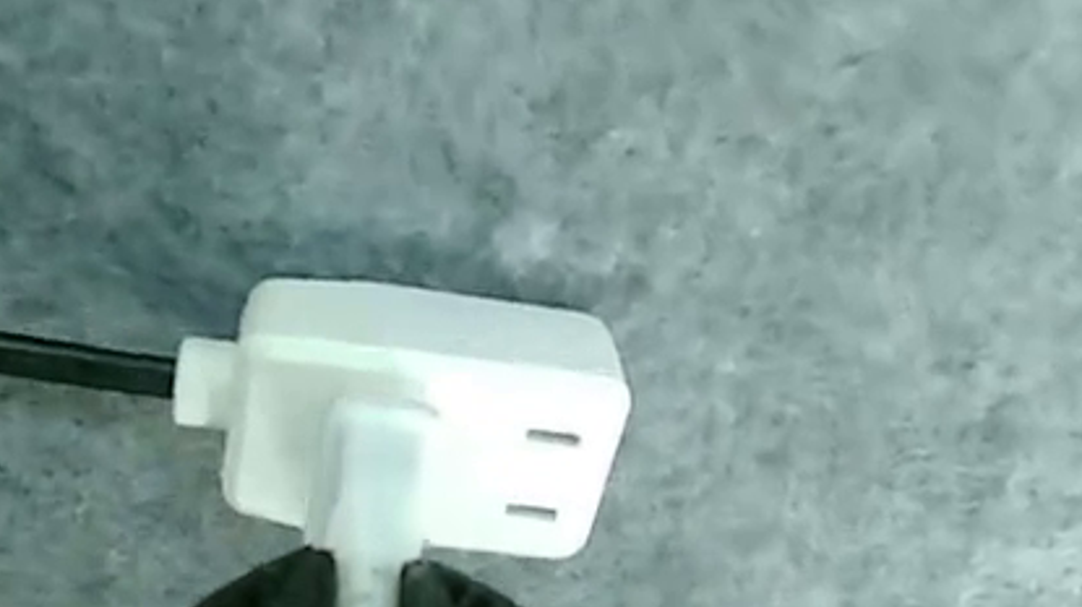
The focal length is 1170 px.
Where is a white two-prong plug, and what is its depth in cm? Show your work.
Pixel: (397, 418)
Edge pixels: (286, 522), (617, 357)
Apparent span = √((617 − 286)² + (522 − 357)²) = 370 px
Real span ≈ 4.4 cm
Depth = focal length × real span / apparent span = 1170 × 4.4 / 370 = 13.9 cm
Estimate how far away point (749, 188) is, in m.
0.152
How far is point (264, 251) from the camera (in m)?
0.152
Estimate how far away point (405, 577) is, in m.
0.124
